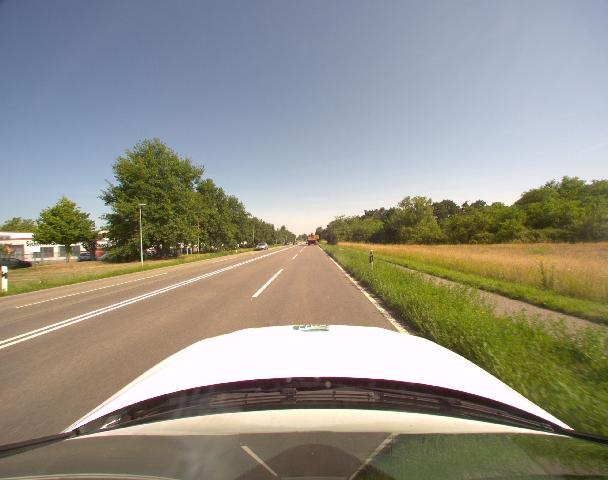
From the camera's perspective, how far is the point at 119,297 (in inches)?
259

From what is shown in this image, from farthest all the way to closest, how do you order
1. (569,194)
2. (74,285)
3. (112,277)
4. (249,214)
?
(249,214), (569,194), (112,277), (74,285)

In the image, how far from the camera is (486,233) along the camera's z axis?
1370 inches

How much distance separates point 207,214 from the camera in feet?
114

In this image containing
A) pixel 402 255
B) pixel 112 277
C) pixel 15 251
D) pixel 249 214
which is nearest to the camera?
pixel 112 277

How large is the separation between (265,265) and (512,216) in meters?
39.6

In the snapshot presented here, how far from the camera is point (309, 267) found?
1284 centimetres

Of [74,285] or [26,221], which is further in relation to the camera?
[26,221]

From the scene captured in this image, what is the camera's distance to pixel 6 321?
4.78m

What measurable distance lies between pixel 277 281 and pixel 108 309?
4.71 meters

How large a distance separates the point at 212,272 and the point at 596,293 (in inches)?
504

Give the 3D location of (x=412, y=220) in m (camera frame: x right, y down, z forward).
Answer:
(21.44, -3.74, 46.92)

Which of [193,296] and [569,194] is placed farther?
[569,194]

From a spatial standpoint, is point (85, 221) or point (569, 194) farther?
point (569, 194)

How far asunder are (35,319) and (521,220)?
147 ft

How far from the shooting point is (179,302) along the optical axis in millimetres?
5766

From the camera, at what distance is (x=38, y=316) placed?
16.6ft

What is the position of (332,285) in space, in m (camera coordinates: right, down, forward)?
(0.81, 1.53, 7.55)

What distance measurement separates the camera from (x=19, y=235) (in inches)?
2119

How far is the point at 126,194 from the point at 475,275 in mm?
34116

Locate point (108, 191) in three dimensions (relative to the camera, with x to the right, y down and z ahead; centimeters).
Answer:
(-2436, -565, 2772)

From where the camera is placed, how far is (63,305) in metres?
6.13

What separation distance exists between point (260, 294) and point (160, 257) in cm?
3079
